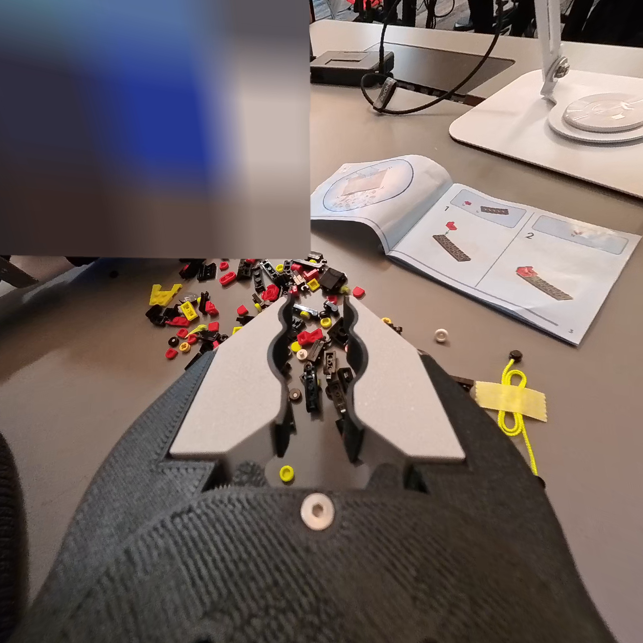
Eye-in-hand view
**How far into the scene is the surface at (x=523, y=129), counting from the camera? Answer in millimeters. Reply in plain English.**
From where the picture was taken, the surface at (x=523, y=129) is about 274 mm away.

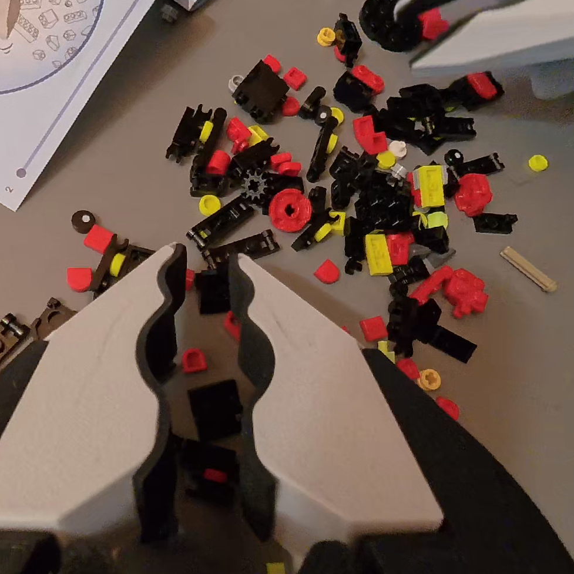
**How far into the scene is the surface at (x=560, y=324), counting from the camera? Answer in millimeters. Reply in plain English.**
From where the picture was taken, the surface at (x=560, y=324) is about 215 mm away.

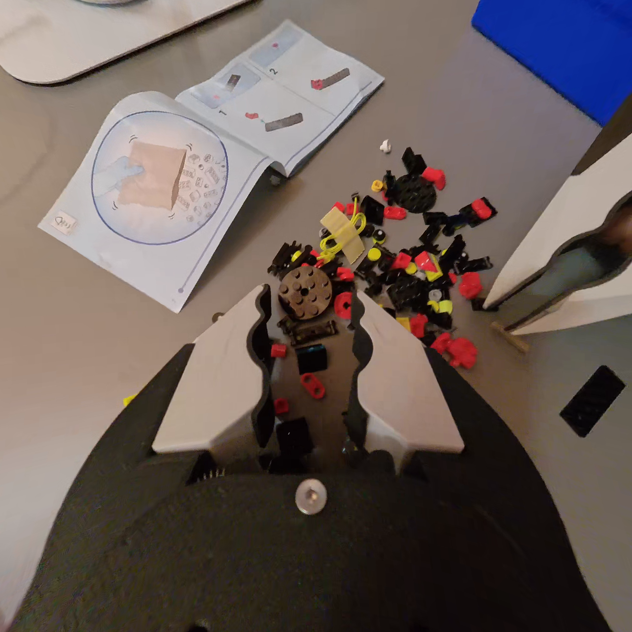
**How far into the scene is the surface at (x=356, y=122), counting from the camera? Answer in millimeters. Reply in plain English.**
From where the picture was taken, the surface at (x=356, y=122) is about 210 mm away.

